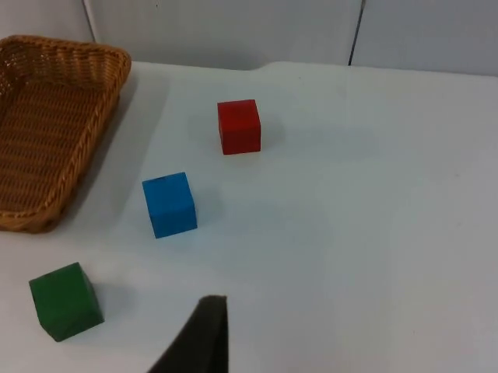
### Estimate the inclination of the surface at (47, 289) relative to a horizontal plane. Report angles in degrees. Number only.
1

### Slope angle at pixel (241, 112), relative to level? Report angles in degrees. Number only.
1

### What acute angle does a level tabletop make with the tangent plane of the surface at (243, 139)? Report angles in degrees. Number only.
89

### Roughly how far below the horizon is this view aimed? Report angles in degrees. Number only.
53

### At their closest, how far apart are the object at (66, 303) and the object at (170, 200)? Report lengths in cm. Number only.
8.4

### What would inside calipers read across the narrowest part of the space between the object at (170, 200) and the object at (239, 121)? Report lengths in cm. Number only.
7.6

